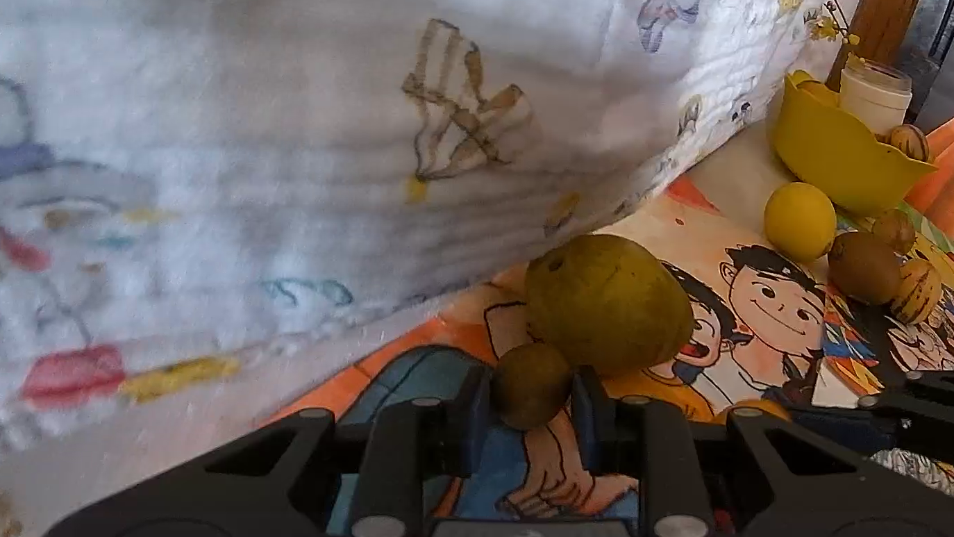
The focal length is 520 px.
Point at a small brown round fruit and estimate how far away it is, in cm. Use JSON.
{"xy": [531, 385], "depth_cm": 13.9}
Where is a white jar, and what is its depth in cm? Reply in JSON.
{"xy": [877, 96], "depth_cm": 41.1}
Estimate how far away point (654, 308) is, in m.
0.179
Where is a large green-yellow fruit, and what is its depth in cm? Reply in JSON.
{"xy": [606, 305], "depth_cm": 17.4}
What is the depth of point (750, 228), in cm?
36.8
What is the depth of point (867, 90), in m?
0.415
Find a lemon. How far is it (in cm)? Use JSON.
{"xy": [800, 219], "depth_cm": 32.8}
